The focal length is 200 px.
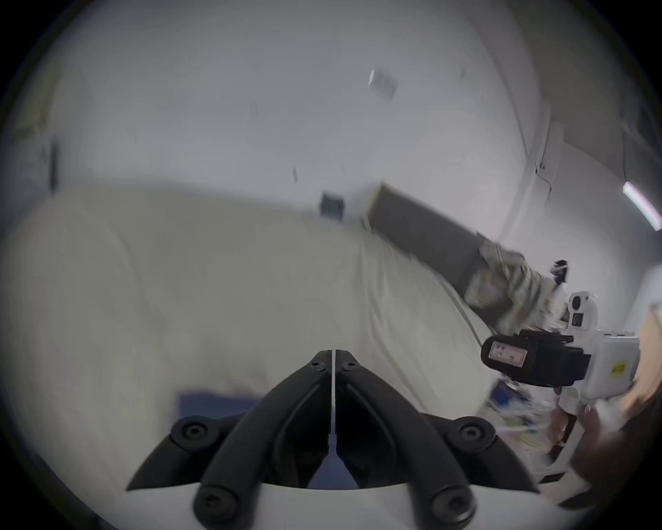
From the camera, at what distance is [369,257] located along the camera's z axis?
0.809 meters

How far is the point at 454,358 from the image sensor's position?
447 millimetres

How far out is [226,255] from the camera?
453mm

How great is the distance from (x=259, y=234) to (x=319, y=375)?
61.5cm

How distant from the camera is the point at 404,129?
1.152m

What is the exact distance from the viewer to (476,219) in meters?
2.277

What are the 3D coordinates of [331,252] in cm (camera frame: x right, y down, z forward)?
(0.0, -4.9, 71.5)

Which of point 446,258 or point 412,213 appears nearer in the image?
point 446,258

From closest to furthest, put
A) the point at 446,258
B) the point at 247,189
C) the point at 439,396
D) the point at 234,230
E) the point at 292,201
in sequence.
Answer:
the point at 439,396 → the point at 234,230 → the point at 446,258 → the point at 247,189 → the point at 292,201

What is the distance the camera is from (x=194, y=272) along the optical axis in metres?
0.355

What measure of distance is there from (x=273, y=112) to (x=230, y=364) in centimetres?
110.7

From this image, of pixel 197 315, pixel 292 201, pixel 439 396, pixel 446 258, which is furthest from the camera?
pixel 292 201

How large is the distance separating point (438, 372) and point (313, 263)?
1.532 feet

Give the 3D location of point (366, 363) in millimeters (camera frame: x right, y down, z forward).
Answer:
(69, 192, 352)

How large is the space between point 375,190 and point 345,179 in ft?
0.933

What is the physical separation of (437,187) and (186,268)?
198.9 centimetres

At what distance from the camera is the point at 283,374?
0.894 ft

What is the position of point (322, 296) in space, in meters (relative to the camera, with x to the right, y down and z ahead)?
(-0.021, 0.076, 0.480)

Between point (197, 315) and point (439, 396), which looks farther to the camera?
point (439, 396)

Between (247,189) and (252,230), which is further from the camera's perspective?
(247,189)

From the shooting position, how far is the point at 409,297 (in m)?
0.641

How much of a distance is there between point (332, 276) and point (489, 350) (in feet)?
1.522

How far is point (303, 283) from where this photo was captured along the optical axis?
0.493 meters
